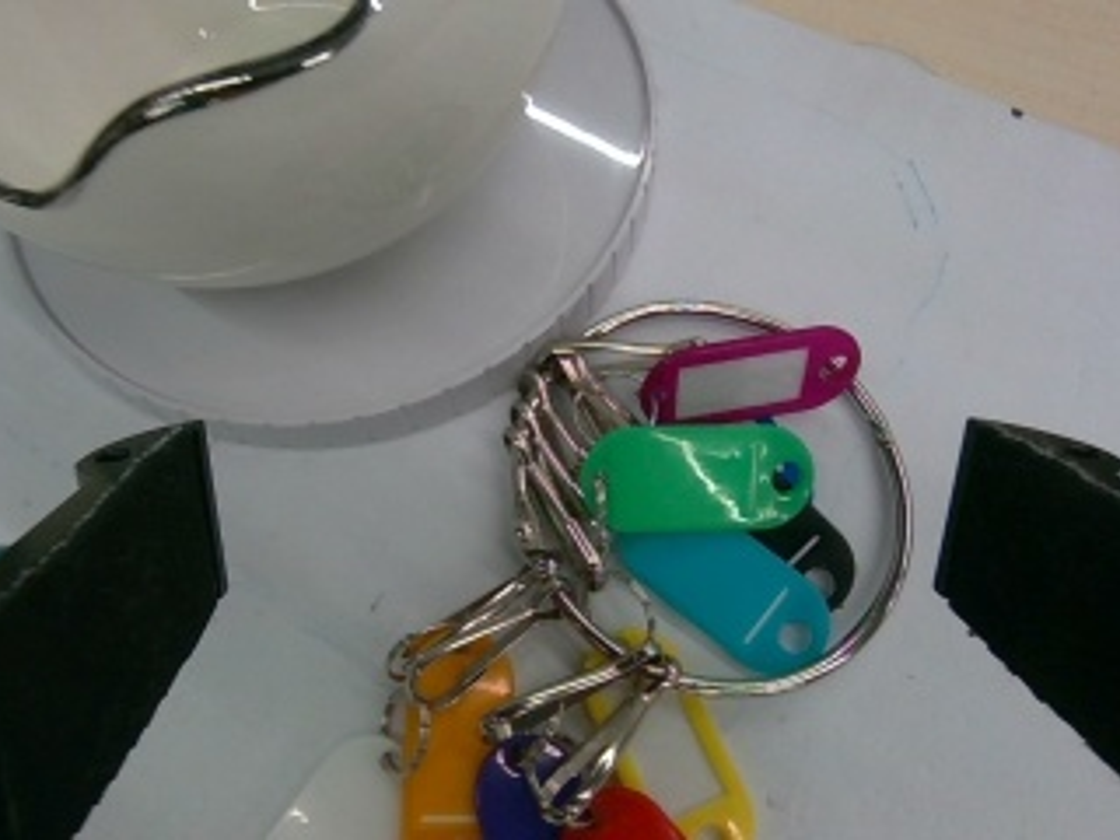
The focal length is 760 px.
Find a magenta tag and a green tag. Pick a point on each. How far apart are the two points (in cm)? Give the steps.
Magenta tag: pixel (750, 376), depth ~ 16.1 cm
Green tag: pixel (673, 481), depth ~ 15.2 cm
Gap across the image ~ 2.8 cm
Depth gap = 16.1 - 15.2 = 0.9 cm
Distance = sqrt(gap across the image**2 + depth gap**2) = sqrt(2.8**2 + 0.9**2) = 2.9 cm
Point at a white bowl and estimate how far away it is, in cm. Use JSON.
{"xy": [204, 141], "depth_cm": 10.5}
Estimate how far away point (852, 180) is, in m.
0.193
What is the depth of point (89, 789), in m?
0.066
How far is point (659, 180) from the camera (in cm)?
19.6
